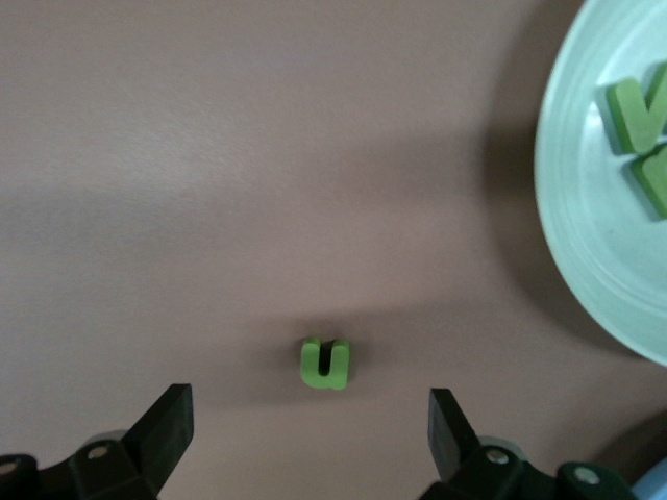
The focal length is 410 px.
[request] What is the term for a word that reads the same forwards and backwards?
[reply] Such a word is called a palindrome.
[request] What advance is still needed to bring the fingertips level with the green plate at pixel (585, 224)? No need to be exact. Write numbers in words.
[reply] twenty millimetres
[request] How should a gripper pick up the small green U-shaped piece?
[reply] It should close gently on the outer sides of the piece, keeping the jaws level with the surface.
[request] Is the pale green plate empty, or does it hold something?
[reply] It is not empty, as it holds green pieces, at least one of which is shaped like a letter V.
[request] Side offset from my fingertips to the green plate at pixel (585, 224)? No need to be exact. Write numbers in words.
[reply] one hundred twenty millimetres to the right
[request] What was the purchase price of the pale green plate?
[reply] The price of the plate cannot be determined from the photo.
